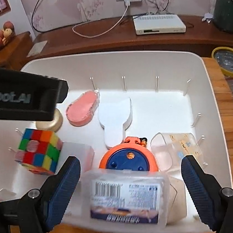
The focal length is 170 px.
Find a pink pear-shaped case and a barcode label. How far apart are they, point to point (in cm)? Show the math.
Pink pear-shaped case: pixel (82, 108), depth ≈ 28.2 cm
Barcode label: pixel (126, 196), depth ≈ 14.8 cm
Difference in the image plane ≈ 11.8 cm
Depth difference = 28.2 - 14.8 = 13.4 cm
Straight-line distance = √(difference in the image plane² + depth difference²) = √(11.8² + 13.4²) = 17.9 cm
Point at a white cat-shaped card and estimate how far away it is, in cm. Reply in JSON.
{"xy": [115, 122], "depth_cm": 25.7}
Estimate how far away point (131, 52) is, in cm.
25.0
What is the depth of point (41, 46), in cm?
104.9
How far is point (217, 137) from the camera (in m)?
0.172
